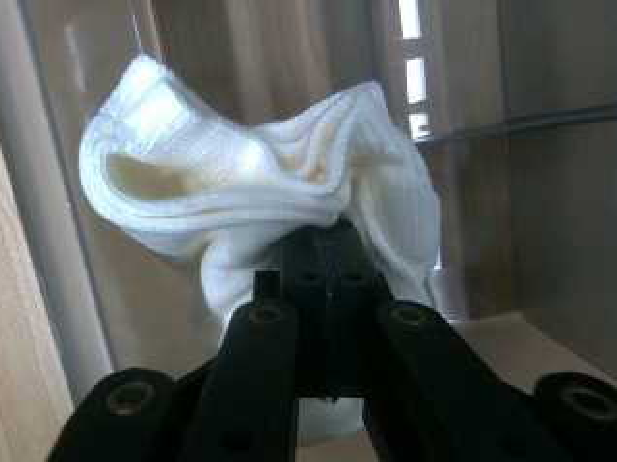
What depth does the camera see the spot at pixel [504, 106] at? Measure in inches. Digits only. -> 6.0
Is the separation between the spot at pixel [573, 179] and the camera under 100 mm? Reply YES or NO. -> NO.
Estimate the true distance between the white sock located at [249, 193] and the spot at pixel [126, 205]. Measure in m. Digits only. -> 0.028
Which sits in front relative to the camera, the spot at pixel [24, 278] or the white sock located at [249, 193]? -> white sock located at [249, 193]
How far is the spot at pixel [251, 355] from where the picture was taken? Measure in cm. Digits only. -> 6.3
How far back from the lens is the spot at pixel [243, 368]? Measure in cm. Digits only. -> 6.0
